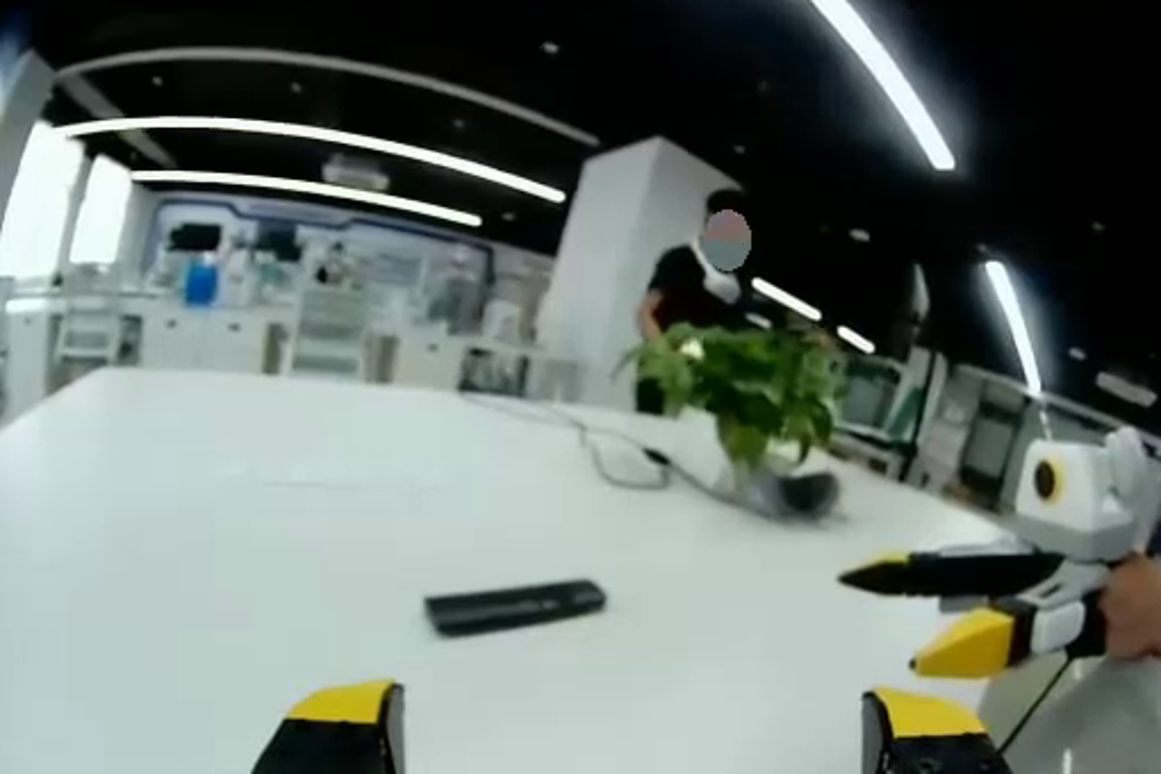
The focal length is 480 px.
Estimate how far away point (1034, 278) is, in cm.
287.6
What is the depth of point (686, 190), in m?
3.203
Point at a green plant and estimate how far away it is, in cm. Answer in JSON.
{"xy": [768, 385], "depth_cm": 72.1}
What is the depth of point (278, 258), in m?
3.278
